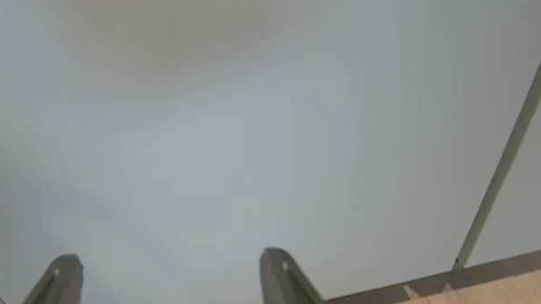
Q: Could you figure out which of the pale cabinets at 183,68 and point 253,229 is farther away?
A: Point 253,229
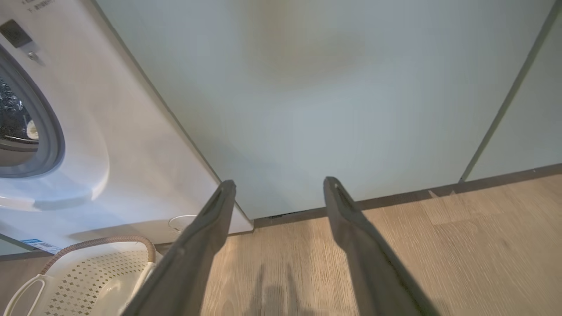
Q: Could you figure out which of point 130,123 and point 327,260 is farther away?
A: Point 327,260
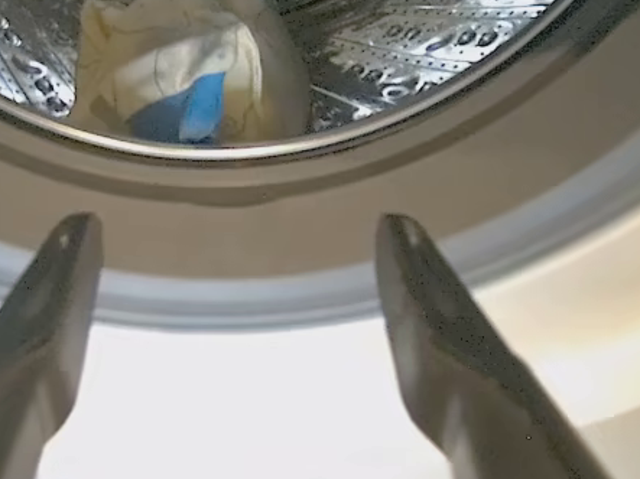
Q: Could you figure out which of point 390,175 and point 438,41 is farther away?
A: Point 438,41
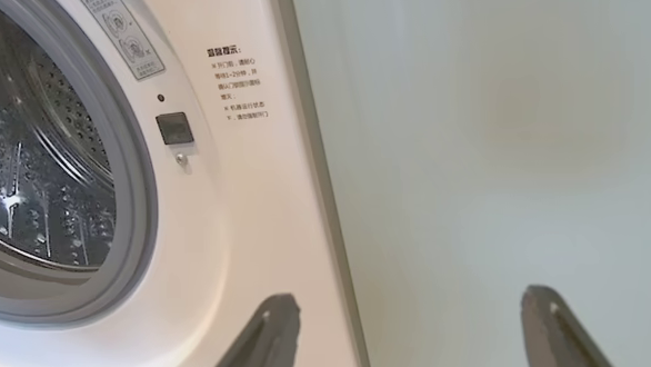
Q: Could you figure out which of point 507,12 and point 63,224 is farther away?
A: Point 63,224
